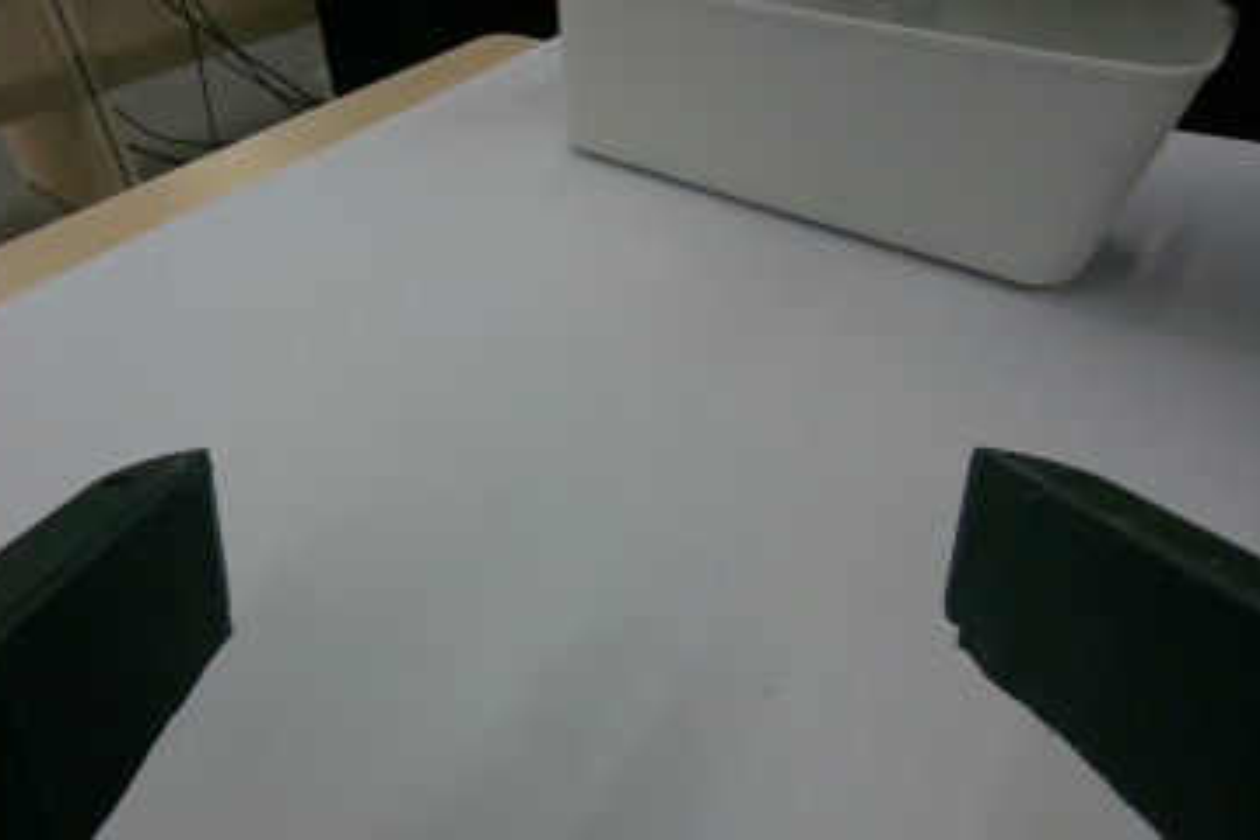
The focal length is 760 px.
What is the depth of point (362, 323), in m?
0.33
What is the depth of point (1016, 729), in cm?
19.2
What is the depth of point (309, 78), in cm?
197.1
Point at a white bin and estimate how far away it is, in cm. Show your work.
Pixel: (908, 131)
Endpoints: (572, 143), (1163, 143)
Apparent size = 1163 - 572 = 591 px
Actual size ≈ 26.0 cm
Distance from the camera = focal length · actual size / apparent size = 760 · 26.0 / 591 = 33.4 cm
